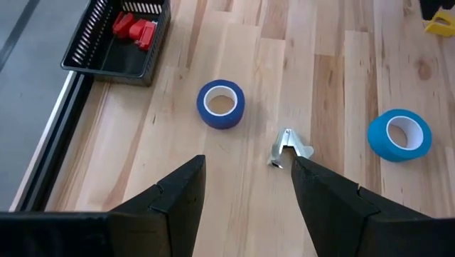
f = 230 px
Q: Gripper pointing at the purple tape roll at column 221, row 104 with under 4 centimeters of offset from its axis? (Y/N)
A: Y
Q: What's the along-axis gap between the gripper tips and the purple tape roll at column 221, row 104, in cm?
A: 22 centimeters.
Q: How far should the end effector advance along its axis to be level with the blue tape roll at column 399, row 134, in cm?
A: 18 centimeters.
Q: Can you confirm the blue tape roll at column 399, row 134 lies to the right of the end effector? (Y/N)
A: Y
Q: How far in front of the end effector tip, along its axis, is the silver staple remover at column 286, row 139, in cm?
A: About 17 centimeters.
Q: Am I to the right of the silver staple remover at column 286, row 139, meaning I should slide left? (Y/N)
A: N
